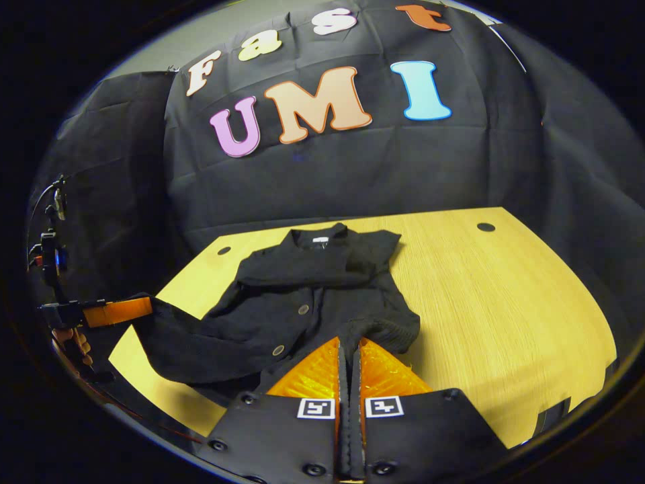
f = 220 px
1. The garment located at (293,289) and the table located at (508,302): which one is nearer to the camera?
That would be the table.
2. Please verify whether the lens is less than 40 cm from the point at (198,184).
No
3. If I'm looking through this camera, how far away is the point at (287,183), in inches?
33.6 in or so.
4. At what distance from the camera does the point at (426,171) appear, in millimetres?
Roughly 661 mm.
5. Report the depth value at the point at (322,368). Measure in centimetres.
Depth: 10.0 cm.
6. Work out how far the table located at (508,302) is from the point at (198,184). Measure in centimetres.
About 125.2 cm.
